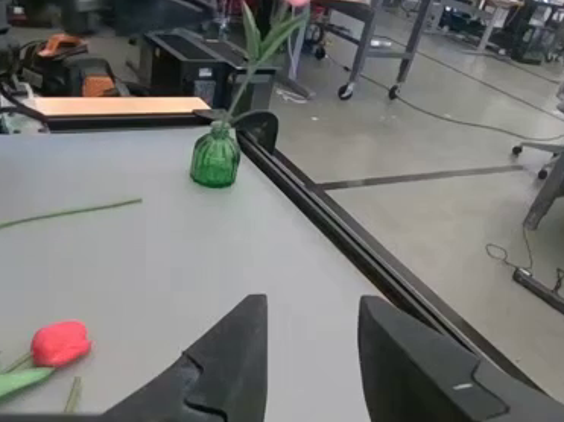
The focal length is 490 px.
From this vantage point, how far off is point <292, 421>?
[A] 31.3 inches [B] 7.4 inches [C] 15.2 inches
[C] 15.2 inches
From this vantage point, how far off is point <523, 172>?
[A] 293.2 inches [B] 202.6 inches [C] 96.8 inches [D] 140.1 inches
[D] 140.1 inches
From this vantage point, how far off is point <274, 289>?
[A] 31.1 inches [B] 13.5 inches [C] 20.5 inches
[C] 20.5 inches
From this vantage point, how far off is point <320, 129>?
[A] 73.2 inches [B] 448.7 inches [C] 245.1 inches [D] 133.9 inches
[D] 133.9 inches
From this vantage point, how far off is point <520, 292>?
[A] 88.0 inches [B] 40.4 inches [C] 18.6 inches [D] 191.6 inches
[A] 88.0 inches
